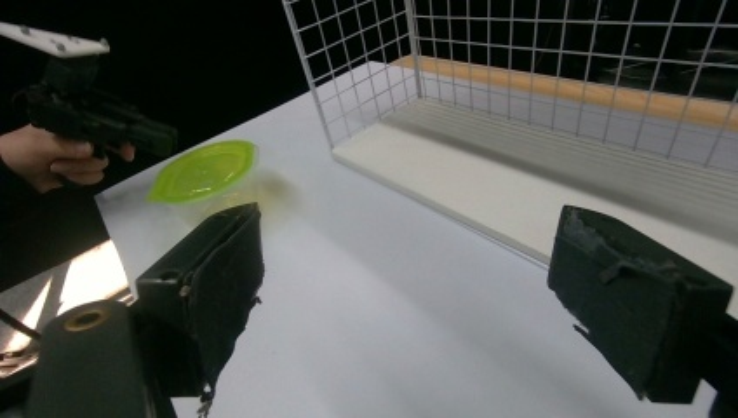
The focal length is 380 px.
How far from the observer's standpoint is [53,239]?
48.26 inches

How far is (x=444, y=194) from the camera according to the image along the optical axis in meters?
0.344

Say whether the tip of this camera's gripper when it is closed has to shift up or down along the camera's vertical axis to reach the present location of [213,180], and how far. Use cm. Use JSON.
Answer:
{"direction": "up", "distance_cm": 3.7}

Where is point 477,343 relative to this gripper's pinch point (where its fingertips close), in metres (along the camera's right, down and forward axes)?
(0.062, 0.078, 0.130)

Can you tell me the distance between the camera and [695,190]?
0.283 meters

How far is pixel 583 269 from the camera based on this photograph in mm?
82

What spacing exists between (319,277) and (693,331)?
0.272 metres

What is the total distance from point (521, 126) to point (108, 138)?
1.408 ft

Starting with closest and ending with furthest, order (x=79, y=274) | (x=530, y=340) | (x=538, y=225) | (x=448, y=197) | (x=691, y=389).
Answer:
(x=691, y=389), (x=530, y=340), (x=538, y=225), (x=448, y=197), (x=79, y=274)

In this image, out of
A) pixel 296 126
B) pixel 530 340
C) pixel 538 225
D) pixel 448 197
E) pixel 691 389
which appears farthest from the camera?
pixel 296 126

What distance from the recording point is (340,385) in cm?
24.0

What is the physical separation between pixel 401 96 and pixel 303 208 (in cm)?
25.1

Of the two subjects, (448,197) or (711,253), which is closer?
(711,253)

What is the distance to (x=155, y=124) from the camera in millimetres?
401

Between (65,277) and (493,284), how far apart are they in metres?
1.635

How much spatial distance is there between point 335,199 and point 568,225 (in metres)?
0.318

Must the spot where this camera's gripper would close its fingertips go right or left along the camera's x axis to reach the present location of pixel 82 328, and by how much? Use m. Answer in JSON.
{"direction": "left", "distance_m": 0.053}

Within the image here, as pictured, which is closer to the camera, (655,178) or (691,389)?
(691,389)

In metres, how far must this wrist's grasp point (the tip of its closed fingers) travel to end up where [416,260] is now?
0.201

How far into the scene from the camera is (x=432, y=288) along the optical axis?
0.931 ft

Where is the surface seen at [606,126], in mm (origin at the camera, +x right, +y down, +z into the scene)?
(232, -81, 364)

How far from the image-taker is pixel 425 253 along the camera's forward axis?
0.312 meters

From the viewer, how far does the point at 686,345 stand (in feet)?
0.208

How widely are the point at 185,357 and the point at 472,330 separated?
21.8 centimetres

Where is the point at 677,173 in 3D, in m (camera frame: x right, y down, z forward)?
(0.250, -0.029, 0.301)

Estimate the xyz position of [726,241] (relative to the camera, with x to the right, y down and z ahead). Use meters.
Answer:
(0.234, 0.020, 0.245)
